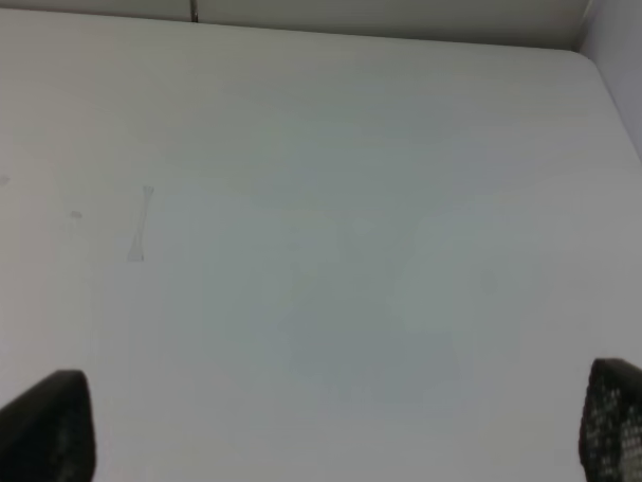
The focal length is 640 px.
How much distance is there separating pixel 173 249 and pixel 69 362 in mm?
107

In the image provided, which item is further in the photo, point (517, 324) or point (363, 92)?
point (363, 92)

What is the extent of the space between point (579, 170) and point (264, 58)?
1.001 ft

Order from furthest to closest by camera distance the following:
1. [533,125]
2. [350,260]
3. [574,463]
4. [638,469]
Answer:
[533,125], [350,260], [574,463], [638,469]

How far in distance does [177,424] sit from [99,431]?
0.044 meters

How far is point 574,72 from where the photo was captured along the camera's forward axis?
25.85 inches

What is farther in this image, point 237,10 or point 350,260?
point 237,10

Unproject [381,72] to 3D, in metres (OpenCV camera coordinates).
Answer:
(0.058, -0.163, 0.627)

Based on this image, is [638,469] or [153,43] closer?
[638,469]

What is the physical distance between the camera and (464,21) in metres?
0.673

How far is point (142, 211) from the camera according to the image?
48.7 centimetres

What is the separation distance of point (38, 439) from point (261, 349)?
1.057 ft

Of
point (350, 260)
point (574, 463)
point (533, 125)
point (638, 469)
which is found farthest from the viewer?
point (533, 125)

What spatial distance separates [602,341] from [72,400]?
416mm

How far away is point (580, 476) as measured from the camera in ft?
1.277

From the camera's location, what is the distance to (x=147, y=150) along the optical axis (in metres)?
0.528

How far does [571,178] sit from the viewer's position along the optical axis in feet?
1.826

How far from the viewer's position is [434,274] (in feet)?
1.560

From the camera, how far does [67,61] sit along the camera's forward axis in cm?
59.0

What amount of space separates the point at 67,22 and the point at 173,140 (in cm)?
19.6

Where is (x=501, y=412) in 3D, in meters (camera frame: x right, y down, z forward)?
(0.115, 0.109, 0.411)

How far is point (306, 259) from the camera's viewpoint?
47.3 centimetres

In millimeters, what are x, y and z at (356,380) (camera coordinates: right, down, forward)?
(23, 90, 415)
